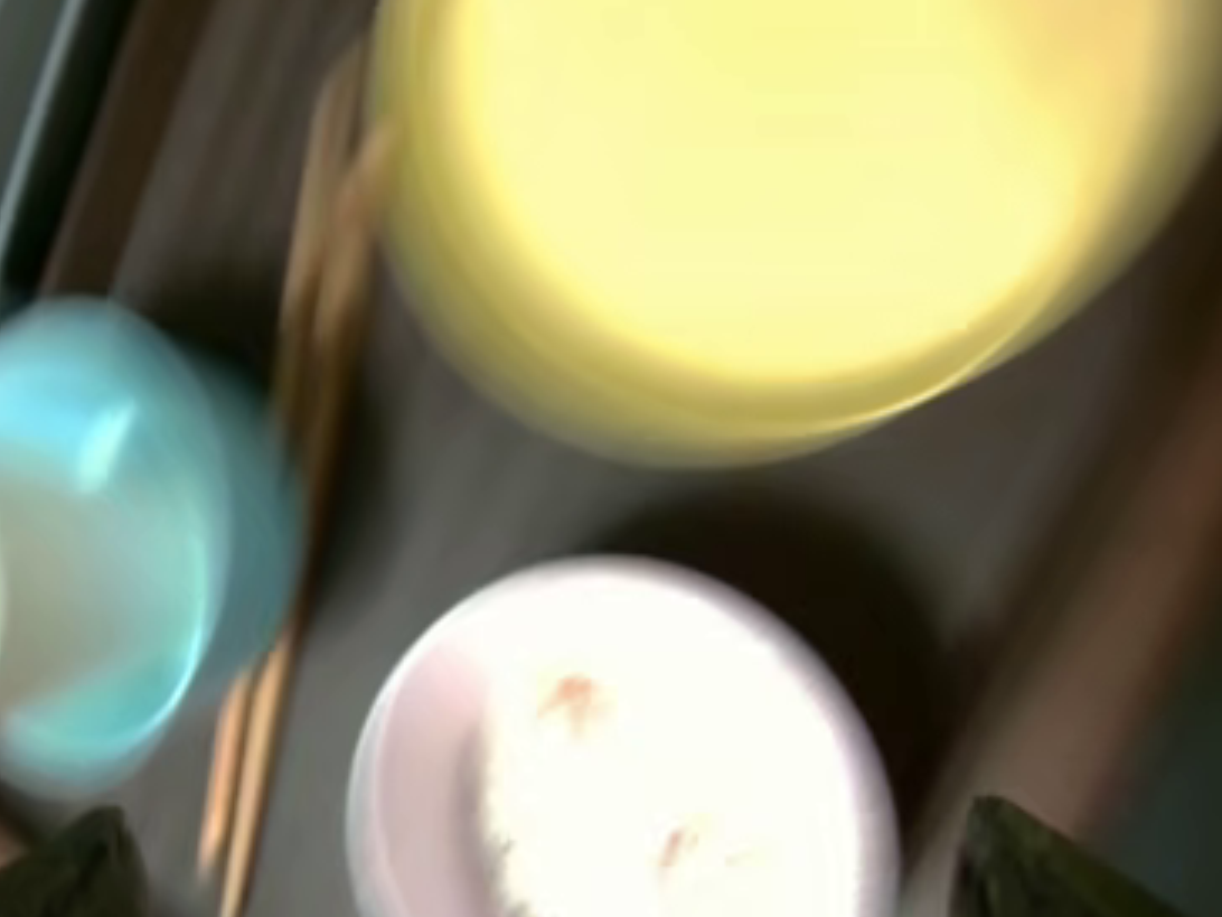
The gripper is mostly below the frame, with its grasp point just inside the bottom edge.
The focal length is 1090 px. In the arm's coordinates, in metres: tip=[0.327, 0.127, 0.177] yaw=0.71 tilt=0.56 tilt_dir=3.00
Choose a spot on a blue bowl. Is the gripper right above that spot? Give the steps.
Blue bowl: at (85, 401)
Going straight down, the gripper lands at: (821, 635)
Error right in the image ~ -0.193 m
Error up in the image ~ 0.058 m
Image right, in the arm's axes = (cos(yaw), sin(yaw)) = (cos(0.71), sin(0.71)) = (0.758, 0.652)
Image up, in the arm's axes = (-sin(yaw), cos(yaw)) = (-0.652, 0.758)
Move = error right * image right + error up * image up = -0.193 * (0.758, 0.652) + 0.058 * (-0.652, 0.758) = (-0.184, -0.082) m
Target = tip + move = (0.327, 0.127) + (-0.184, -0.082) = (0.143, 0.045) m
Length of the move = sqrt((-0.184)**2 + (-0.082)**2) = 0.201 m
Lined up (within 0.02 m)? 0.201 >= 0.02, so no
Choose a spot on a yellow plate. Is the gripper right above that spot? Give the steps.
Yellow plate: at (800, 129)
Going straight down, the gripper lands at: (821, 635)
Error right in the image ~ -0.005 m
Error up in the image ~ 0.123 m
Image right, in the arm's axes = (cos(yaw), sin(yaw)) = (cos(0.71), sin(0.71)) = (0.758, 0.652)
Image up, in the arm's axes = (-sin(yaw), cos(yaw)) = (-0.652, 0.758)
Move = error right * image right + error up * image up = -0.005 * (0.758, 0.652) + 0.123 * (-0.652, 0.758) = (-0.084, 0.090) m
Target = tip + move = (0.327, 0.127) + (-0.084, 0.090) = (0.243, 0.217) m
Length of the move = sqrt((-0.084)**2 + 0.090**2) = 0.123 m
Lined up (within 0.02 m)? 0.123 >= 0.02, so no
